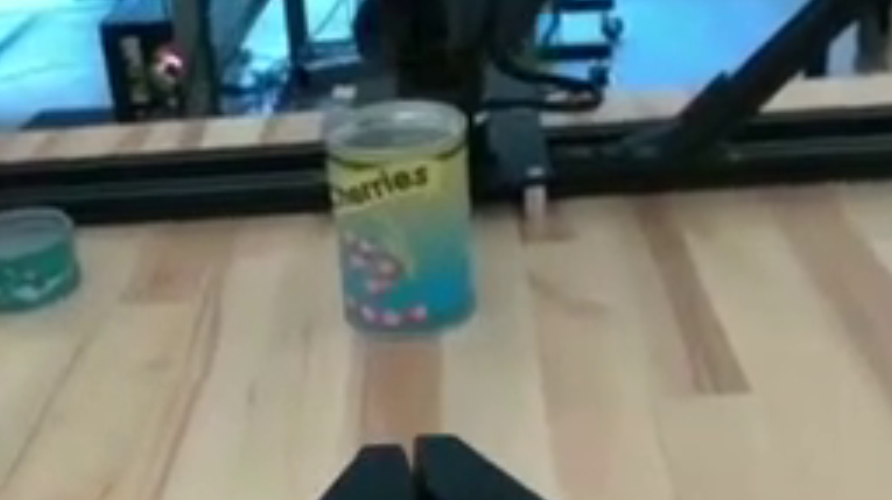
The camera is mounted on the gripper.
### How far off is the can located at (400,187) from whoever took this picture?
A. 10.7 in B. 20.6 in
B

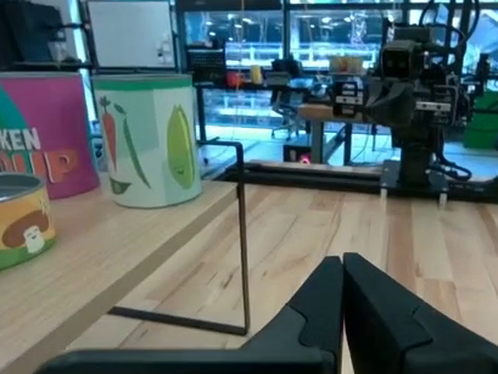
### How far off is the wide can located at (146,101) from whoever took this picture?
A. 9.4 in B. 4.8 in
A

